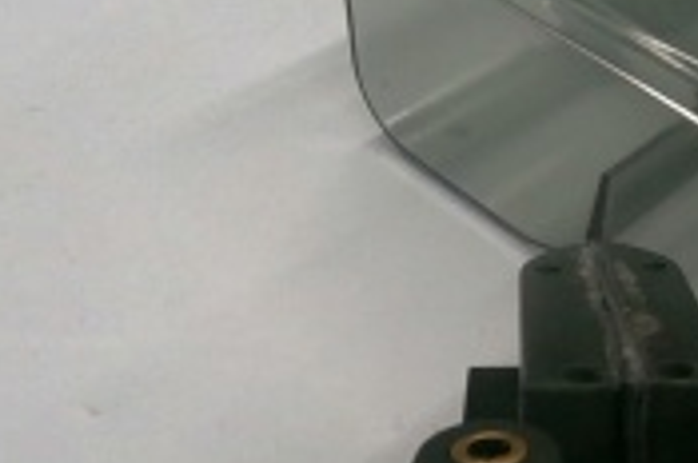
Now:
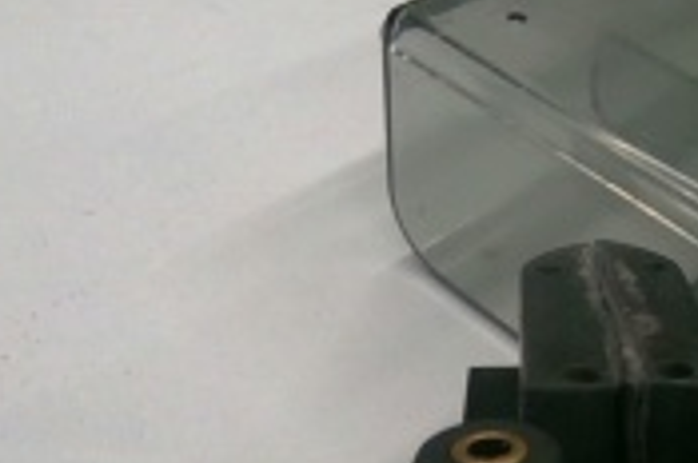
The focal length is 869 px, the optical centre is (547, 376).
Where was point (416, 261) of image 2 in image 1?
[385, 141]
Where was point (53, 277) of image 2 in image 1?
[2, 169]
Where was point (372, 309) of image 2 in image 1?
[327, 194]
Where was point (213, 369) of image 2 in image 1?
[162, 254]
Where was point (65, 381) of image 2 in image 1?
[12, 267]
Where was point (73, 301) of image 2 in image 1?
[22, 191]
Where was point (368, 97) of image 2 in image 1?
out of view
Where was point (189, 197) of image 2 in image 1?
[142, 90]
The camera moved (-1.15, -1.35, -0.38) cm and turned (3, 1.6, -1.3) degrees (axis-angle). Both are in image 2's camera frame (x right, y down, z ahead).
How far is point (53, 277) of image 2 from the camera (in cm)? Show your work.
Same point in image 1: (2, 169)
Lens distortion: small
Corrected for the turn = (2, 169) rotated by (-3, -1.6, 1.3) degrees = (-21, 201)
Shift in y = 201 − 277 = -76 px
Pixels from centre = 201 − 376 = -175 px
Depth = (focal length × move down − pixels from centre × move ahead) / shift = (869 × (-1.35) − (-175) × (-0.38)) / (-76) = (-1173.15 − 66.5) / (-76) = -1239.65 / (-76) = 16.3 cm
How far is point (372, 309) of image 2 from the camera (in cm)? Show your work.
Same point in image 1: (327, 194)
Lens distortion: small
Corrected for the turn = (327, 194) rotated by (-3, -1.6, 1.3) degrees = (307, 235)
Shift in y = 235 − 309 = -74 px
Pixels from centre = 235 − 376 = -141 px
Depth = (focal length × move down − pixels from centre × move ahead) / shift = (869 × (-1.35) − (-141) × (-0.38)) / (-74) = (-1173.15 − 53.58) / (-74) = -1226.73 / (-74) = 16.6 cm
